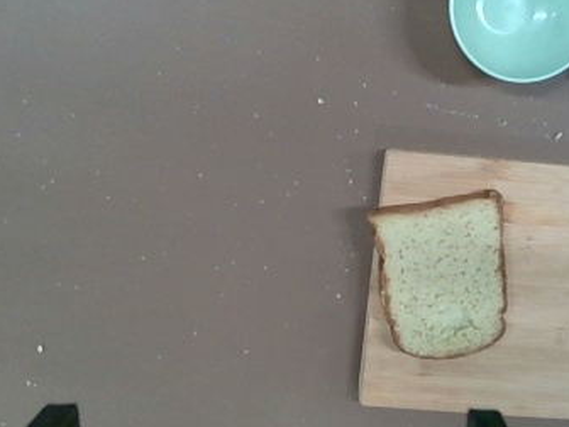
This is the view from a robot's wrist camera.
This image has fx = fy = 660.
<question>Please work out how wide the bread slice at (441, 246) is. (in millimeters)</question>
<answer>Just about 106 millimeters.</answer>
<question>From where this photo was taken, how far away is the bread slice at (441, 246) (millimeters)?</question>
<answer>The depth is 557 millimeters.</answer>
